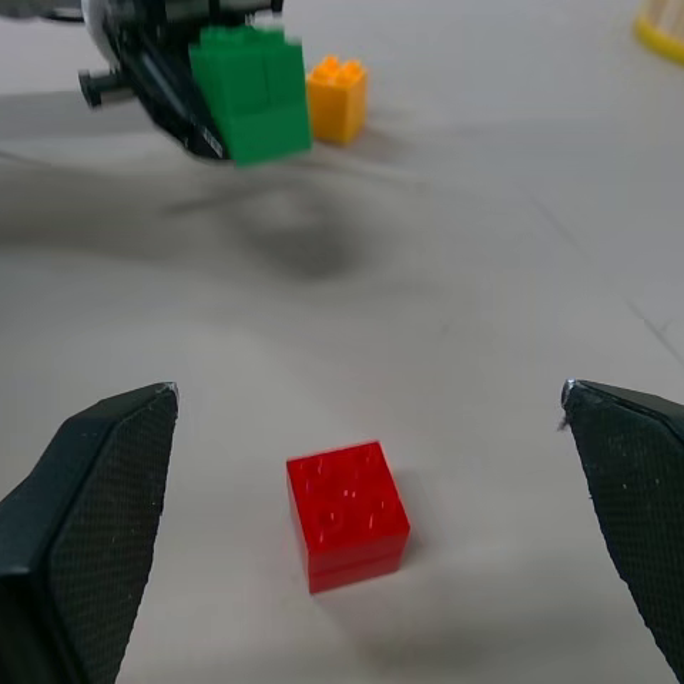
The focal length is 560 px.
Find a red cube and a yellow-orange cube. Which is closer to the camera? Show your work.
Red cube: pixel (351, 523), depth ≈ 16.3 cm
Yellow-orange cube: pixel (335, 86), depth ≈ 33.7 cm
Compare the depths: 16.3 < 33.7
Answer: red cube
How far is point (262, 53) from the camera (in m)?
0.208
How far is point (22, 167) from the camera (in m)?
0.333
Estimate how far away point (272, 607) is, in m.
0.175
